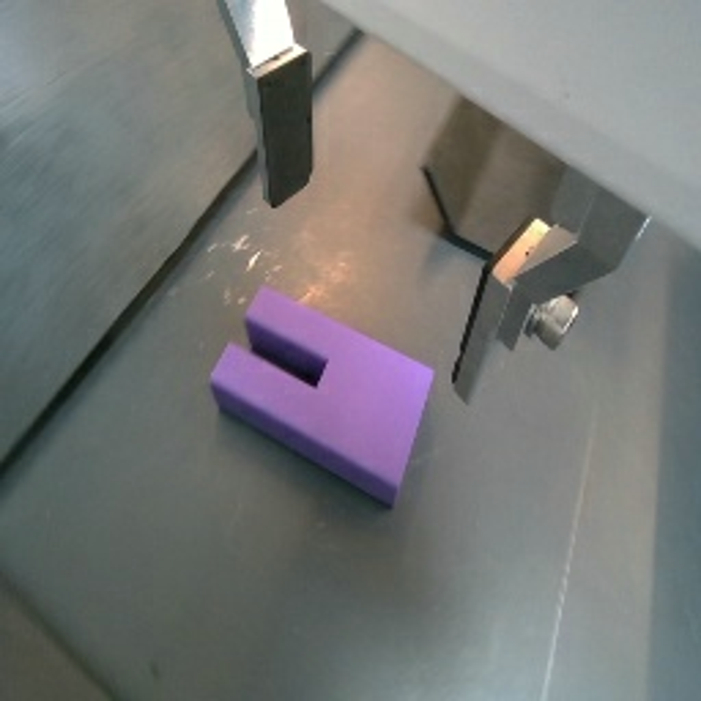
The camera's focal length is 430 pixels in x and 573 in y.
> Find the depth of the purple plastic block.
approximately 8.1 inches
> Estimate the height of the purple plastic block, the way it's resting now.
approximately 0.8 inches
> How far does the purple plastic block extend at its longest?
approximately 3.9 inches
